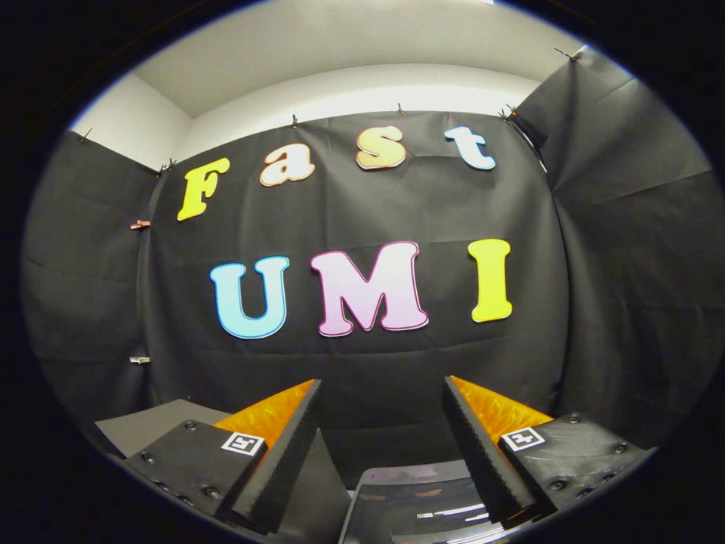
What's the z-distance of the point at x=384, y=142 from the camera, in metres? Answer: Roughly 0.915 meters
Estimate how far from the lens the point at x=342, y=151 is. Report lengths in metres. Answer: Roughly 0.912 meters
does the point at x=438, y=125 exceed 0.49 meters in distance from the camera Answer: Yes
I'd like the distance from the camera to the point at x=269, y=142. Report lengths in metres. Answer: Roughly 0.969 meters
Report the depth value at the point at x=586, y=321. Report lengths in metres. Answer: Roughly 0.613 meters
